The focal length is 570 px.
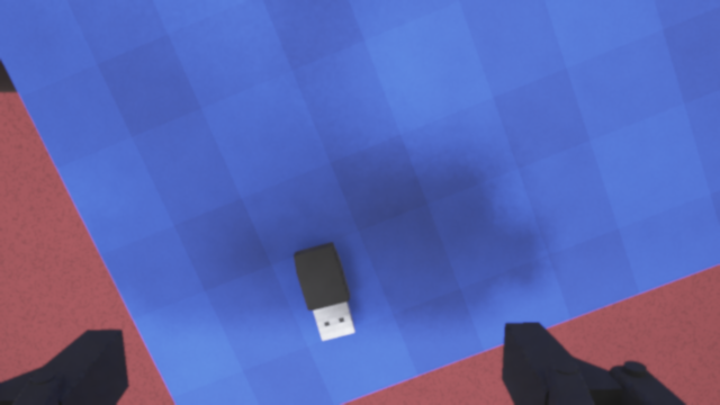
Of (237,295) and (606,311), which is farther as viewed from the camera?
(606,311)

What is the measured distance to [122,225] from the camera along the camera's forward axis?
0.196 metres

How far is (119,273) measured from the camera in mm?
199

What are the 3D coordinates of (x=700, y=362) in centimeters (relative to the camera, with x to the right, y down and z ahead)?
(59.0, 27.8, 98.2)

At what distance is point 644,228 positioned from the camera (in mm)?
197

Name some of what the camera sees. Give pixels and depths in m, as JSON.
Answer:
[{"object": "plug", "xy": [325, 289], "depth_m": 0.193}]

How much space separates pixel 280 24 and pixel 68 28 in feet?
0.226

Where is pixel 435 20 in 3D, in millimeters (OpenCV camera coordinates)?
(25, -59, 184)

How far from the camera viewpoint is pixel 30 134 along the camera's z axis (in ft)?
2.968

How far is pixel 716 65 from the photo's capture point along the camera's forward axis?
18.7 centimetres

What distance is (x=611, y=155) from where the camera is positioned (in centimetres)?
19.2

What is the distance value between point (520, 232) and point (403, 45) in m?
0.075

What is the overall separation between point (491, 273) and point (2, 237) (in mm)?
974

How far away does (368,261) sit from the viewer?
199 mm

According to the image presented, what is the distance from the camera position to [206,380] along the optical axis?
20.7 centimetres

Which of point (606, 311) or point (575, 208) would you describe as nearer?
point (575, 208)
